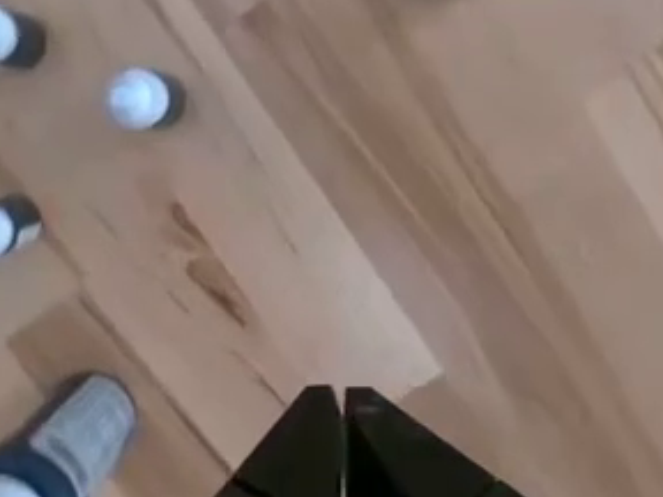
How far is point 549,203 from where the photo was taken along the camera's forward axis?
0.869ft

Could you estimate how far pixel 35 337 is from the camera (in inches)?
10.72

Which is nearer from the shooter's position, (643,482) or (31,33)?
(31,33)

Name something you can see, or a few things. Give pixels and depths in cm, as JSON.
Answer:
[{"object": "blue-capped bottle", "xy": [35, 475], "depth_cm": 20.6}]

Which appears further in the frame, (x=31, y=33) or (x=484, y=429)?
(x=484, y=429)

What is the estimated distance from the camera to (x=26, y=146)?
26.0 centimetres

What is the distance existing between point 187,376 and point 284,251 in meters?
0.060

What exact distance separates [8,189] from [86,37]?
0.061 metres

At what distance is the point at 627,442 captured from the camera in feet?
0.918

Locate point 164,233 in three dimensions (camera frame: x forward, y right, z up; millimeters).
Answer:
(266, -60, 5)

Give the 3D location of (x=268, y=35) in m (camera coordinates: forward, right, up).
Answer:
(0.255, -0.022, 0.072)

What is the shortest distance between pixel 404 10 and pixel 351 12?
0.018 meters

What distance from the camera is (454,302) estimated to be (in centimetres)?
27.1

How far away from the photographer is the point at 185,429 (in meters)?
0.279

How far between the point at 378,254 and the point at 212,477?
0.108 meters

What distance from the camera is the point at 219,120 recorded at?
0.259 meters

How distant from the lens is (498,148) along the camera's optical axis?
0.859ft
